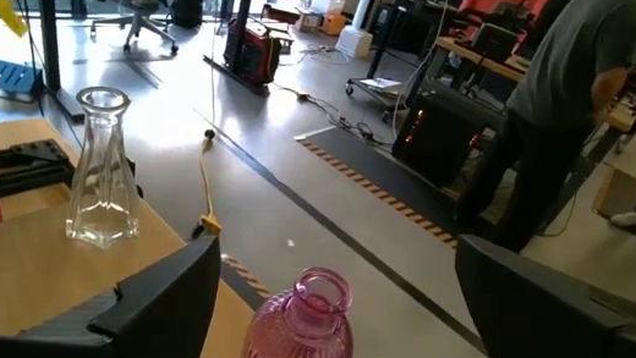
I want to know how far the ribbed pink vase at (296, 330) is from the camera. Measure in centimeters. 19.9cm
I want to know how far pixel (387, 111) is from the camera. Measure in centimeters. 359.9cm
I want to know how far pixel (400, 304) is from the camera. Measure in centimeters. 176.8cm
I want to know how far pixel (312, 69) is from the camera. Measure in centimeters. 397.6cm
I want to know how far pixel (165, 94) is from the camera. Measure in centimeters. 267.3cm
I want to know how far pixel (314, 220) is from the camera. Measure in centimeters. 206.2cm
